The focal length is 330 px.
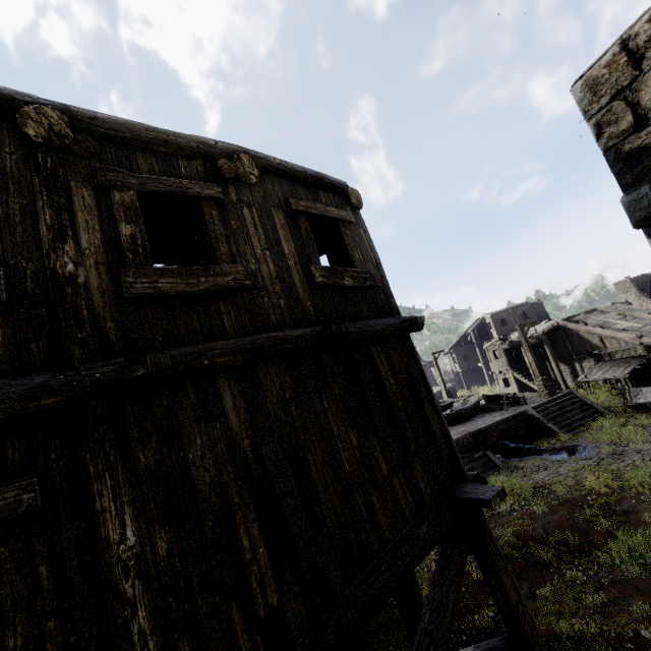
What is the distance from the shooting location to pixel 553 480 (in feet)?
41.5

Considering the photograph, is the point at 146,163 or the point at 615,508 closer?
the point at 146,163

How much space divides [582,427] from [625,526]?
29.7ft

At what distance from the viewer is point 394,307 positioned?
569 centimetres

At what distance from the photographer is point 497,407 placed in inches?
809

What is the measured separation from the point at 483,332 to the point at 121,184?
155 feet

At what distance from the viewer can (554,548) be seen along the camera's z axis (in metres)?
9.63

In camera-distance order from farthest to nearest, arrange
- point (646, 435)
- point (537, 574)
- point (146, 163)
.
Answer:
point (646, 435) > point (537, 574) > point (146, 163)

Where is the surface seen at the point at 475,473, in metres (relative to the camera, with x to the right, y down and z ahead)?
(2.51, 2.47, 5.44)

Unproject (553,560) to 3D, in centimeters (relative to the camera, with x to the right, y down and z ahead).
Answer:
(643, 663, 916)

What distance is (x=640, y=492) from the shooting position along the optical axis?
1059cm

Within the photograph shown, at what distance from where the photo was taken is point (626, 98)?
2.41 m

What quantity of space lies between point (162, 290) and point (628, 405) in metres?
23.8

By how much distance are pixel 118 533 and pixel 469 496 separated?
4313 millimetres

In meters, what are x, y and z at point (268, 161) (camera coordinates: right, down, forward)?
(-0.87, -2.47, 4.90)

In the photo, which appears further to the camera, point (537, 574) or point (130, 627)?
point (537, 574)

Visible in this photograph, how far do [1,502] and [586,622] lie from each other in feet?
34.5

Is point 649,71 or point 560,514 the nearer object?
point 649,71

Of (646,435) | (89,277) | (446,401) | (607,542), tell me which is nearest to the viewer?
(89,277)

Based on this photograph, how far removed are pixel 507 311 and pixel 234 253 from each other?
42.7m

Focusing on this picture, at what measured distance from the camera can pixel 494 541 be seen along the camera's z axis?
5035mm

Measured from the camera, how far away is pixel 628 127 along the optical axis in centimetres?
244

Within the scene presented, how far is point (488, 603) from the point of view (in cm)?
827
